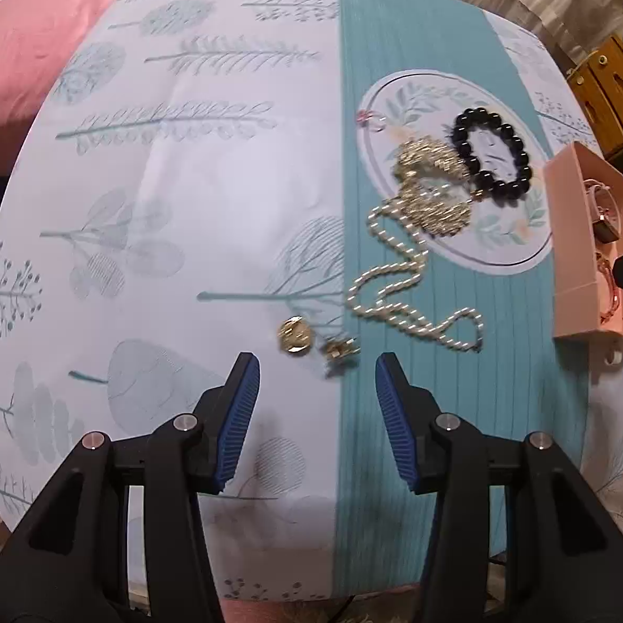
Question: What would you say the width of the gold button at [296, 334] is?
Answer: 0.8 inches

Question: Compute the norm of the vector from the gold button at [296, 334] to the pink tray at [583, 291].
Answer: 8.5 inches

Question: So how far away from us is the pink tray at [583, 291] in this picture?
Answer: 7.3 inches

